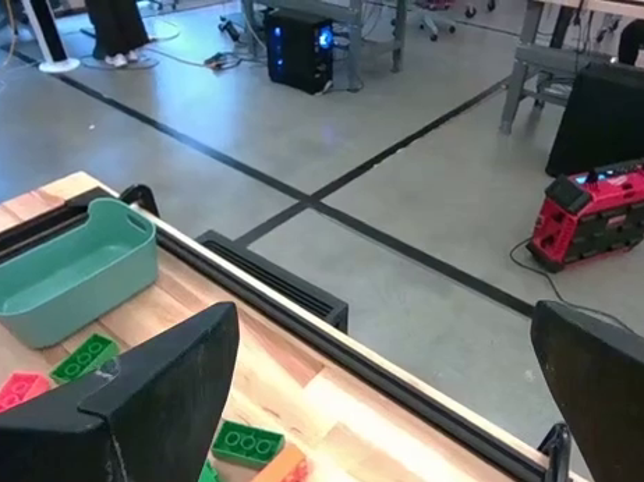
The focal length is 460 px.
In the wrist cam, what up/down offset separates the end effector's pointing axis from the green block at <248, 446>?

28.3 cm down

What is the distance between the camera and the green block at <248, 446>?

44.3 cm

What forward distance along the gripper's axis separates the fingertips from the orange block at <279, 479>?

20.8 cm

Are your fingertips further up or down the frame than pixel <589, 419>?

up

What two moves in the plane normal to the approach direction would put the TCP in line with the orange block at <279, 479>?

7.7 cm left; 28.0 cm down

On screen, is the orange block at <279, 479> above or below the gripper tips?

below

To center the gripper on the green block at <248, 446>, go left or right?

left

